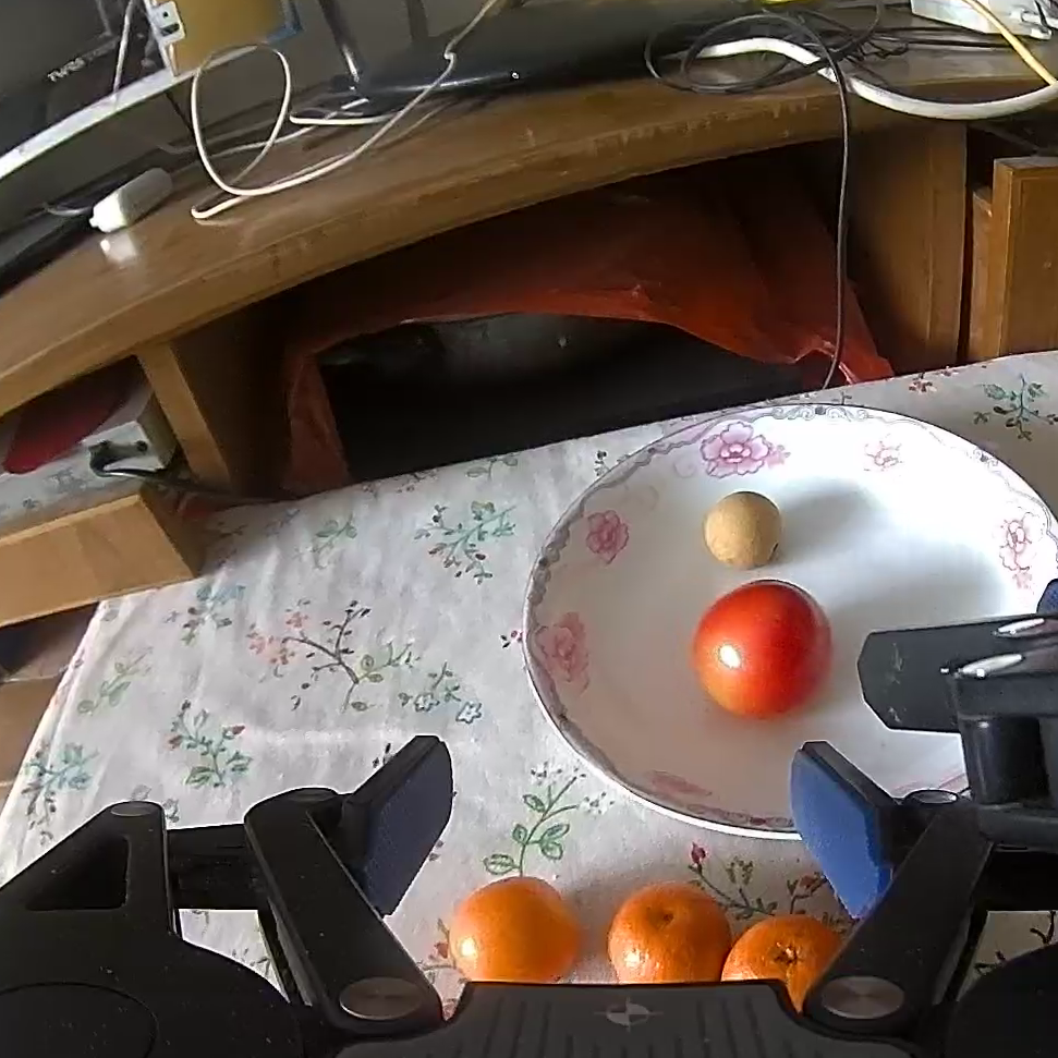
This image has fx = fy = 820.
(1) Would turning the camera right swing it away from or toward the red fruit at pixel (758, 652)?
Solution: toward
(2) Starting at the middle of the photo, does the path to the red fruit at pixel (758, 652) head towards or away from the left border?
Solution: away from
